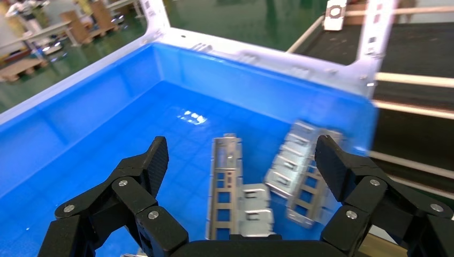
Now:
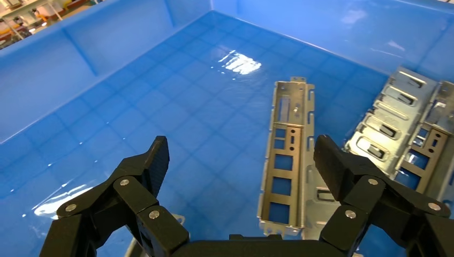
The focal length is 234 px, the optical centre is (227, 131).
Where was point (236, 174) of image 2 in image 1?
[190, 211]
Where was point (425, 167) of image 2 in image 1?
[315, 186]
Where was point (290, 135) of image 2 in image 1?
[227, 177]
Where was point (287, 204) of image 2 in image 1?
[228, 227]
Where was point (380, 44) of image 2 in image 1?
[283, 105]
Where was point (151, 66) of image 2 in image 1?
[115, 131]
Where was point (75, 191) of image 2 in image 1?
hidden
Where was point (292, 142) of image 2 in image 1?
[229, 182]
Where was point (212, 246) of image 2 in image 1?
on the gripper
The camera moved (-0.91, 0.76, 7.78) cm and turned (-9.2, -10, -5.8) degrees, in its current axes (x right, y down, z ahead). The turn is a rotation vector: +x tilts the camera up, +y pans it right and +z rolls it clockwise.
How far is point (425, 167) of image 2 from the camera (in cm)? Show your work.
Match in image 1: (315, 186)
Lens distortion: small
Without the rotation = (315, 186) rotated by (9.2, 10, 5.8) degrees = (357, 161)
Parallax in x = 357 − 425 = -68 px
Pixels from centre = 357 − 227 = 130 px
Depth = (focal length × move right − pixels from centre × move ahead) ÷ parallax = (234 × (-0.91) − 130 × 7.78) ÷ (-68) = (-212.94 − 1011.4) ÷ (-68) = -1224.34 ÷ (-68) = 18.0 cm
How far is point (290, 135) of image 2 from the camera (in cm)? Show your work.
Match in image 1: (227, 177)
Lens distortion: small
Without the rotation = (227, 177) rotated by (9.2, 10, 5.8) degrees = (265, 141)
Parallax in x = 265 − 290 = -25 px
Pixels from centre = 265 − 227 = 38 px
Depth = (focal length × move right − pixels from centre × move ahead) ÷ parallax = (234 × (-0.91) − 38 × 7.78) ÷ (-25) = (-212.94 − 295.64) ÷ (-25) = -508.58 ÷ (-25) = 20.3 cm
